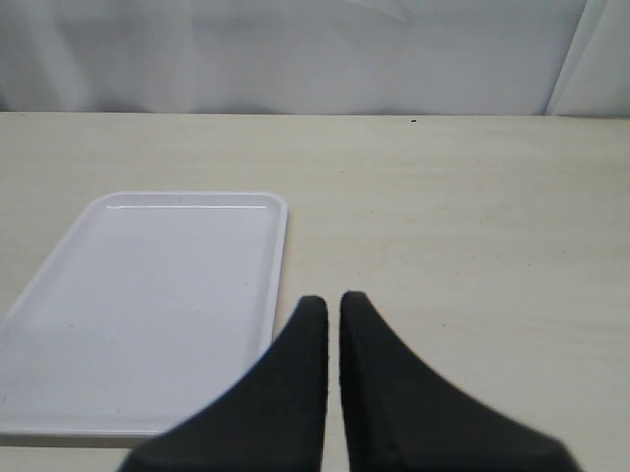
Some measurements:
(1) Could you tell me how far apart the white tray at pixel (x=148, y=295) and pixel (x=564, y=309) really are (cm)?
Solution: 33.5 cm
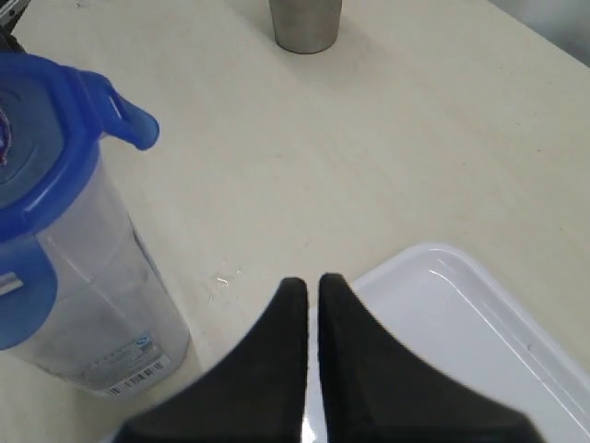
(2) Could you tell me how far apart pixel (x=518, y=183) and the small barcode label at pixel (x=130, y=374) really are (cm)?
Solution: 30.9 cm
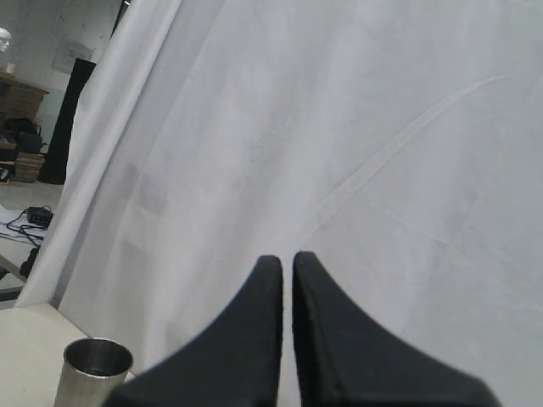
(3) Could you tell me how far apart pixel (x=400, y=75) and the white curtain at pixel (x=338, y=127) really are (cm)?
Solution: 11.1 cm
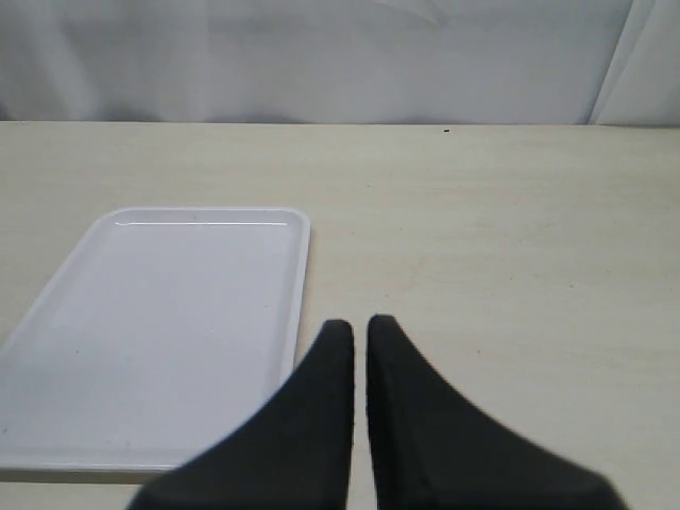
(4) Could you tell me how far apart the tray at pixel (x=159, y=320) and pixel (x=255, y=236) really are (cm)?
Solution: 12.7 cm
